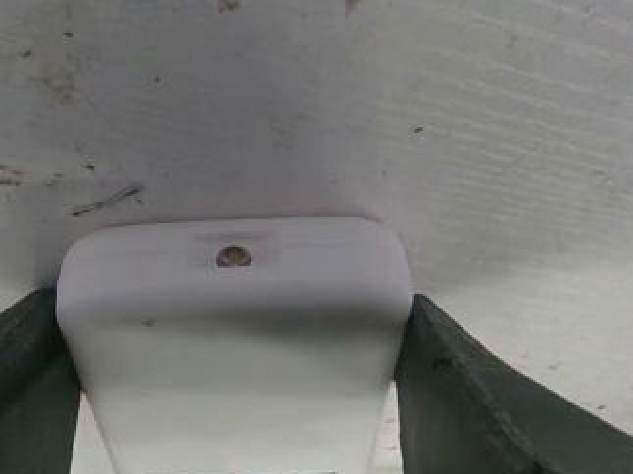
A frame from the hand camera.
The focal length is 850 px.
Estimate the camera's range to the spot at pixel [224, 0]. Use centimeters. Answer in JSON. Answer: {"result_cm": 9.8}
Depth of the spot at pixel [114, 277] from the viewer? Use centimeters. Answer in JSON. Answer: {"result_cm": 12.4}
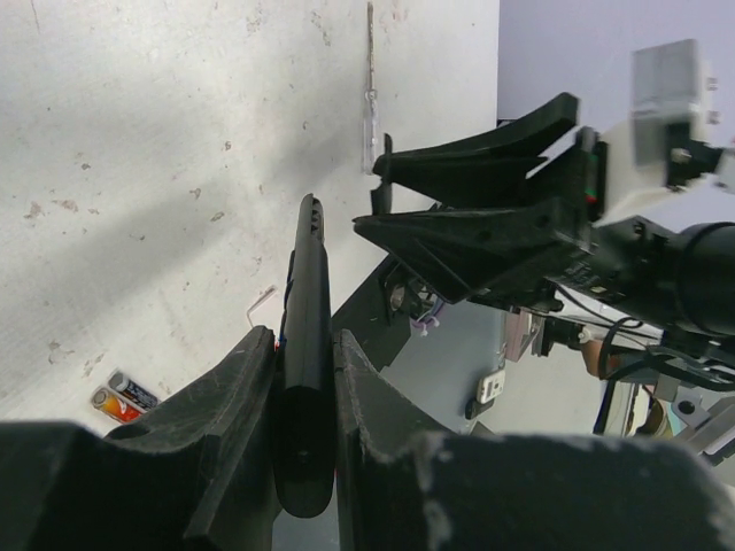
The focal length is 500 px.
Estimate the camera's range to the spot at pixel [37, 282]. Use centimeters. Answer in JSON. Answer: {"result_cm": 22.2}
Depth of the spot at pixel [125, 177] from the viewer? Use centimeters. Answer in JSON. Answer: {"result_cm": 25.0}
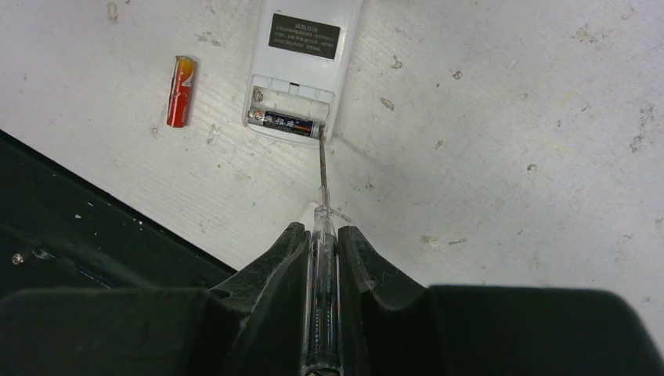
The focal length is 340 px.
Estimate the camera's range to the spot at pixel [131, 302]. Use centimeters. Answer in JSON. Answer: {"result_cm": 3.2}
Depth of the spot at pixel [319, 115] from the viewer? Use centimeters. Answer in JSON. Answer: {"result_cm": 20.9}
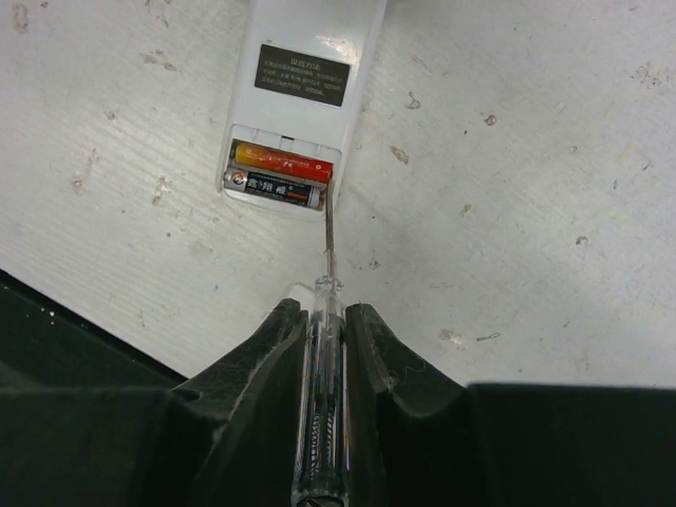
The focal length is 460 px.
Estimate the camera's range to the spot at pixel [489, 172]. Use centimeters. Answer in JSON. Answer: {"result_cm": 22.0}
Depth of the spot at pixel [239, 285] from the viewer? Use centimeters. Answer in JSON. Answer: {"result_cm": 22.9}
